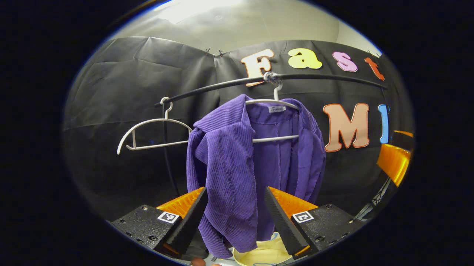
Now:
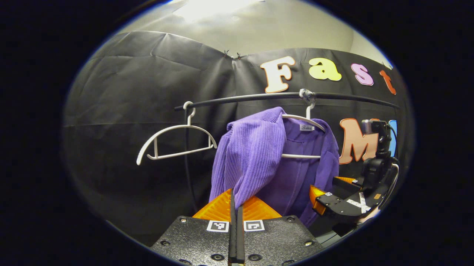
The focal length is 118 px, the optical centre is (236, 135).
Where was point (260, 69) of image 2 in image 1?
[241, 63]
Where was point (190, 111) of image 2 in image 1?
[167, 106]
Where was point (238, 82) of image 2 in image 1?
[220, 78]
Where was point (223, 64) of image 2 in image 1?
[204, 62]
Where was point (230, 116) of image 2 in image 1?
hidden
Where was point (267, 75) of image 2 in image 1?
[247, 68]
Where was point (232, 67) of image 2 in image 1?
[214, 64]
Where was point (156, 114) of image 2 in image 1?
[139, 112]
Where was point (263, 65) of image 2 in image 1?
[243, 60]
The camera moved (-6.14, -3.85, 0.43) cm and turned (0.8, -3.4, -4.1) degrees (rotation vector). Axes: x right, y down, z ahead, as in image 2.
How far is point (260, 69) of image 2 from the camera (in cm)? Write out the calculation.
In image 1: (241, 63)
Lens distortion: too large to triangulate
Depth ≈ 79.6 cm
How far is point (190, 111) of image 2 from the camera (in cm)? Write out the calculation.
In image 1: (167, 106)
Lens distortion: too large to triangulate
Depth ≈ 39.5 cm
